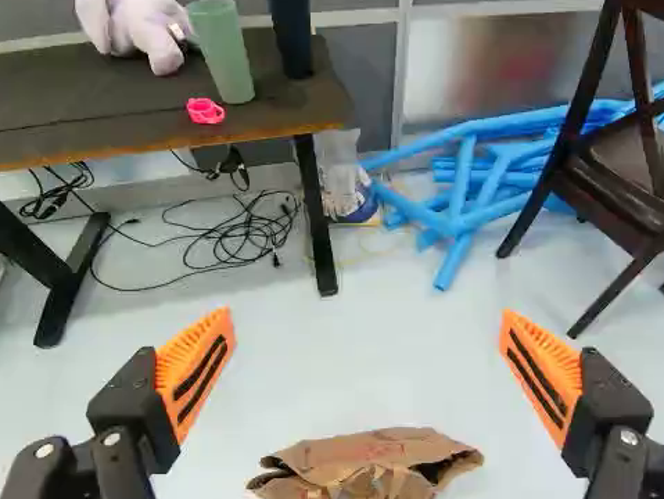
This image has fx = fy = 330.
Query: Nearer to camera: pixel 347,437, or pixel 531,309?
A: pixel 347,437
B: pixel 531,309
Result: A: pixel 347,437
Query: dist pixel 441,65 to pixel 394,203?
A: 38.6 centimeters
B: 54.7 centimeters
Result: B: 54.7 centimeters
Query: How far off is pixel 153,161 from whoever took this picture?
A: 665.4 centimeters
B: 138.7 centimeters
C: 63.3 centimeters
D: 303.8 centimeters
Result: B: 138.7 centimeters
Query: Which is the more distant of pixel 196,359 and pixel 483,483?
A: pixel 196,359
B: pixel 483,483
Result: B: pixel 483,483
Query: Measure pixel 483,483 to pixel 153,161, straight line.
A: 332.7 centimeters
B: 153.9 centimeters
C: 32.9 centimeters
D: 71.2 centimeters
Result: B: 153.9 centimeters
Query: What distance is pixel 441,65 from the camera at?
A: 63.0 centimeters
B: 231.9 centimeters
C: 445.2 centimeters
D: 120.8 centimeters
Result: D: 120.8 centimeters
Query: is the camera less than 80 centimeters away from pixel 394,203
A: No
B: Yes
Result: A: No
